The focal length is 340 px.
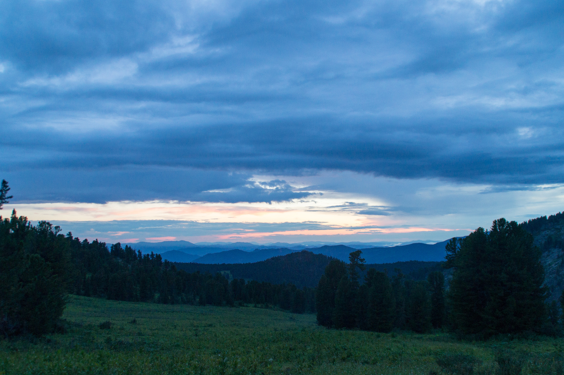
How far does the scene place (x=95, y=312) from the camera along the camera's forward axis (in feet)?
163

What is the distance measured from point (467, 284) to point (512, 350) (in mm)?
11572

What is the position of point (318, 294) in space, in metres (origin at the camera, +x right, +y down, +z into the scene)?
(6.48, 18.84, 59.85)

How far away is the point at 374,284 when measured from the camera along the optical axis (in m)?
45.8

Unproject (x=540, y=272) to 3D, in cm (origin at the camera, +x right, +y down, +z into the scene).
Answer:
(2283, 752, 2983)

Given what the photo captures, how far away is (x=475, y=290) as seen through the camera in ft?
100

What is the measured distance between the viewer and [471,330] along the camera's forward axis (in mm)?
30407

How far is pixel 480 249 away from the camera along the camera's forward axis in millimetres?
30978

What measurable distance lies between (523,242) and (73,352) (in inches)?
1343

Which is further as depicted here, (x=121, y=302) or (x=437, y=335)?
(x=121, y=302)

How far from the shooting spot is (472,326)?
30346 millimetres

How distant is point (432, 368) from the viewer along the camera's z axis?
13958mm

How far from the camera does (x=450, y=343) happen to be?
80.6 ft

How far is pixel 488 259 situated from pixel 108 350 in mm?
30093

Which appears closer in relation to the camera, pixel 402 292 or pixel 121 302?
pixel 402 292

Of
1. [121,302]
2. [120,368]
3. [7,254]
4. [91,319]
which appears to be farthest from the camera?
[121,302]

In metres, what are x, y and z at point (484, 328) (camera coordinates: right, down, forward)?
(17.58, 12.28, 29.24)

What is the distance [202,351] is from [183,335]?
10631 millimetres

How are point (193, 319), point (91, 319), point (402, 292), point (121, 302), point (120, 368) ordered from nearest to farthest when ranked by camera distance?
point (120, 368) < point (91, 319) < point (193, 319) < point (402, 292) < point (121, 302)

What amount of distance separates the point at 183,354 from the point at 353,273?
41.5m

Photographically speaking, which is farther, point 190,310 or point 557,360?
point 190,310

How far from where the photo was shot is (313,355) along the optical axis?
1779cm

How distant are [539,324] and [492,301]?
399 cm
